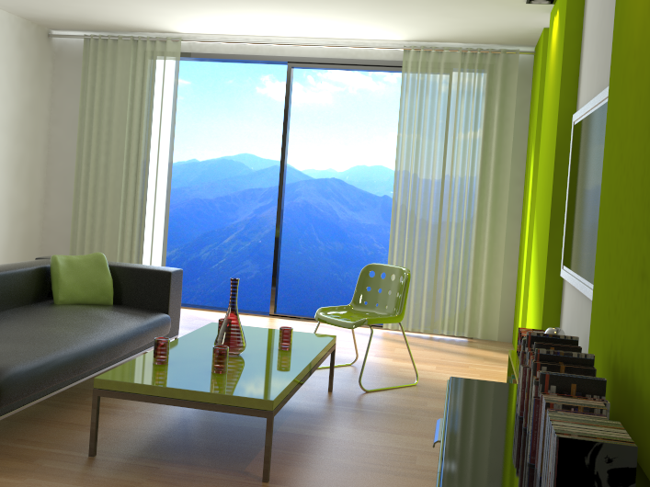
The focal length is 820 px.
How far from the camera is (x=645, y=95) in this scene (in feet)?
7.90

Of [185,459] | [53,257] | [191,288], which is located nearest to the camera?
[185,459]

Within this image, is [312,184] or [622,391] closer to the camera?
[622,391]

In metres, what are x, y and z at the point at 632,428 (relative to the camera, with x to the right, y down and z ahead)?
(0.84, 0.51, 2.29)

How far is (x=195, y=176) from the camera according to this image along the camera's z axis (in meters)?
13.6

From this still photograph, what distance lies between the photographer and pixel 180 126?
13436 mm

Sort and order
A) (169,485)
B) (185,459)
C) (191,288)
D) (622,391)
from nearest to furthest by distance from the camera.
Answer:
1. (622,391)
2. (169,485)
3. (185,459)
4. (191,288)

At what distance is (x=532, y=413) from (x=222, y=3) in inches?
193

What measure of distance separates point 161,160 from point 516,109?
3331 millimetres

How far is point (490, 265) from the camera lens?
7.27m

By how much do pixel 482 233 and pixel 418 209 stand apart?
1.97 ft

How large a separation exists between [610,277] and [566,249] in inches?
72.3

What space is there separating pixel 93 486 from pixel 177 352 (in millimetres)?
1065

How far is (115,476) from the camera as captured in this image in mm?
3380

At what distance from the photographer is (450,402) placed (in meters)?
2.68

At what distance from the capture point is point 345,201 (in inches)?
545

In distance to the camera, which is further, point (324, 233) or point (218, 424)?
point (324, 233)

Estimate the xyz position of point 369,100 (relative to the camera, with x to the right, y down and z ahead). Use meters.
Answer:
(0.74, -2.42, 13.70)

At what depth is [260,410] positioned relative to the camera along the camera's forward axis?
344cm

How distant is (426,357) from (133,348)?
8.13ft

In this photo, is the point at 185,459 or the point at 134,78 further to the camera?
the point at 134,78

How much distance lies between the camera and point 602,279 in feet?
9.62

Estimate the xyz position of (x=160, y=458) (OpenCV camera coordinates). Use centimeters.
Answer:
(-73, 95, 363)
